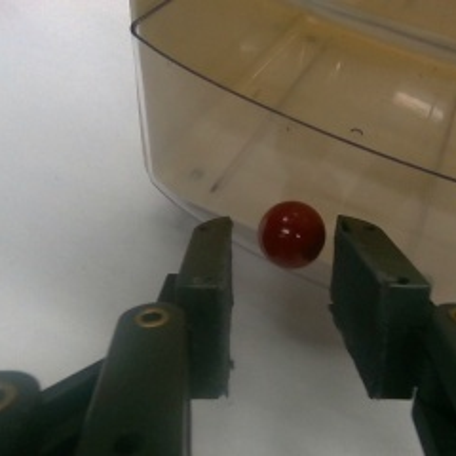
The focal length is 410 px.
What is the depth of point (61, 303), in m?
0.145
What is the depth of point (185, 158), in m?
0.162
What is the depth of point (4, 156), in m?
0.183
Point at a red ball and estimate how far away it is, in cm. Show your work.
Pixel: (293, 227)
Edges: (259, 234), (323, 234)
Size in the image = 323 - 259 = 64 px
Real size: about 1.4 cm
Depth = focal length * real size / size in the image = 410 * 1.4 / 64 = 9.0 cm
